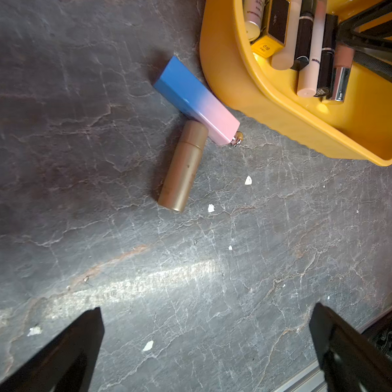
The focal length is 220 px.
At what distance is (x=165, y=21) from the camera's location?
0.542ft

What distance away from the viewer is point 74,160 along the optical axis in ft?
0.481

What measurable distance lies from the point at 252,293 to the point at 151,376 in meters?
0.116

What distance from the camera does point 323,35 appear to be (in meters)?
0.223

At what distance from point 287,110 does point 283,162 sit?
10.0 centimetres

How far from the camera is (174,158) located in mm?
165

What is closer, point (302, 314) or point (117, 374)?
point (117, 374)

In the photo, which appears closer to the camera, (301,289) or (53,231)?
(53,231)

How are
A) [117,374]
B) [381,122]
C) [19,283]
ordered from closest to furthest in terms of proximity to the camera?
1. [19,283]
2. [117,374]
3. [381,122]

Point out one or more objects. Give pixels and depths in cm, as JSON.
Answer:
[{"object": "blue-to-pink square-sided lipstick case", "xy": [196, 100], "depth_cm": 16.1}, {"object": "dull gold cylindrical tube", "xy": [183, 165], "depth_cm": 16.2}]

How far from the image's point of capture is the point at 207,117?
167 millimetres

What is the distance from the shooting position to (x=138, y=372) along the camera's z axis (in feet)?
0.590

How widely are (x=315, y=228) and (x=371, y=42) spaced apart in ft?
0.623

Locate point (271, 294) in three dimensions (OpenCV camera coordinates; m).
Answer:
(0.086, 0.104, 0.246)

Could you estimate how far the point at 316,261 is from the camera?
281mm

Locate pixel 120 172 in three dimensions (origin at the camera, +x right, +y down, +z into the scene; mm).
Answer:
(-53, -16, 160)

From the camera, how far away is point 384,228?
1.211ft

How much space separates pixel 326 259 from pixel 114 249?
27.3 cm
